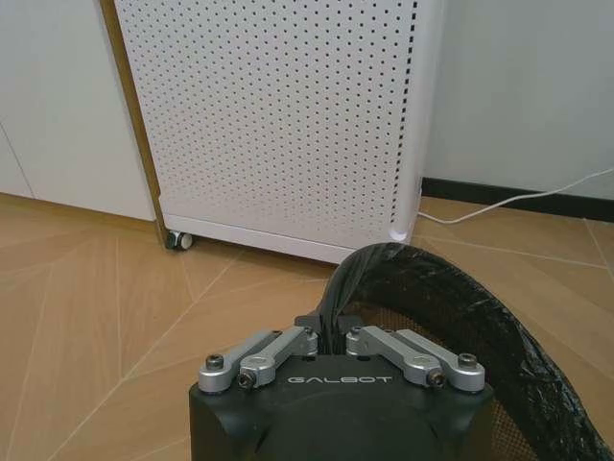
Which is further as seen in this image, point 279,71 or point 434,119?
point 434,119

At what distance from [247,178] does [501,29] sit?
69.3cm

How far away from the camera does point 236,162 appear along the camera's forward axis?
726 mm

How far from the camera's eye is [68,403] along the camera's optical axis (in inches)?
22.14

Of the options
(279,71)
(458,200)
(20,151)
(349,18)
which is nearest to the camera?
(349,18)

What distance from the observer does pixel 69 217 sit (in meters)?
1.062

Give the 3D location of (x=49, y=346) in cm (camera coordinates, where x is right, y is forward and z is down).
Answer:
(-45.9, 66.2, 19.4)

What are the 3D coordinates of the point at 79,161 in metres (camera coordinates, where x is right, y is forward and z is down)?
(-0.534, 0.870, -0.175)

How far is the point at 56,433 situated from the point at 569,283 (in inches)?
37.68

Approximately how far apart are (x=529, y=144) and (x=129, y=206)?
3.338 ft

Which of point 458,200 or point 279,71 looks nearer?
point 279,71

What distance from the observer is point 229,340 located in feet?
2.193

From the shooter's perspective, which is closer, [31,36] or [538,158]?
[31,36]

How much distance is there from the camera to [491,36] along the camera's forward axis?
2.901 ft

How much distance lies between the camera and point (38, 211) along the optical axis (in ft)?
3.601

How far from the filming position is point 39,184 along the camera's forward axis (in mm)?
969

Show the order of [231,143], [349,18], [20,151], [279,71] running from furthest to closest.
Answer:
[20,151] → [231,143] → [279,71] → [349,18]

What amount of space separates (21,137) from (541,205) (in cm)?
135.2

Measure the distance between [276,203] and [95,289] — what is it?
433 mm

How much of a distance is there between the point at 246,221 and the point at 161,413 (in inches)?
15.29

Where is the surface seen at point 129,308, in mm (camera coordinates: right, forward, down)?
(-354, 741, 142)

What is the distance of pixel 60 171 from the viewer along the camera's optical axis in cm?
91.2

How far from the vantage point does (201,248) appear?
0.917 meters
